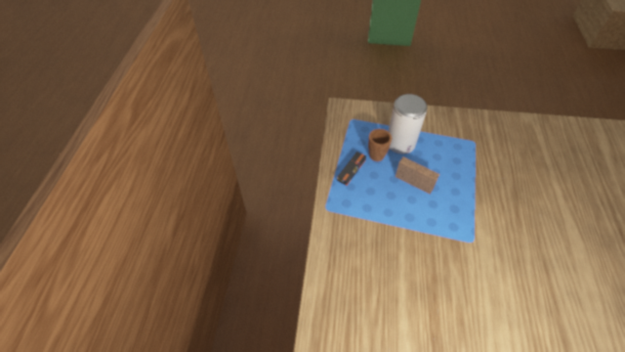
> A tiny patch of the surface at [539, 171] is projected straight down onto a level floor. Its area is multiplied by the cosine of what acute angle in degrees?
0 deg
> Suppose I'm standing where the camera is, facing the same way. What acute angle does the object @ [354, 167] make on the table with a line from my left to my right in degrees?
56 deg
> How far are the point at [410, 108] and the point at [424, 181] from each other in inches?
5.9 in
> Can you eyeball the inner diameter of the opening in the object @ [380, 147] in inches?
1.5 in
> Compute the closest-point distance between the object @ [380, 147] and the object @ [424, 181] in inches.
1.5 in
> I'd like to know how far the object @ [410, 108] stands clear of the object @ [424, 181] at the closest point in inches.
1.9 in
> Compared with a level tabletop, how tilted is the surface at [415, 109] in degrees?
2 deg
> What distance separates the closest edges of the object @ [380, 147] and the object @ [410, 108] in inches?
0.4 in
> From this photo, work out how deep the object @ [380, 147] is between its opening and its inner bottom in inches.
2.3 in
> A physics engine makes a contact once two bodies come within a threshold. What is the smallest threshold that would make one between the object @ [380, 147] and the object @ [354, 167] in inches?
0.4 in
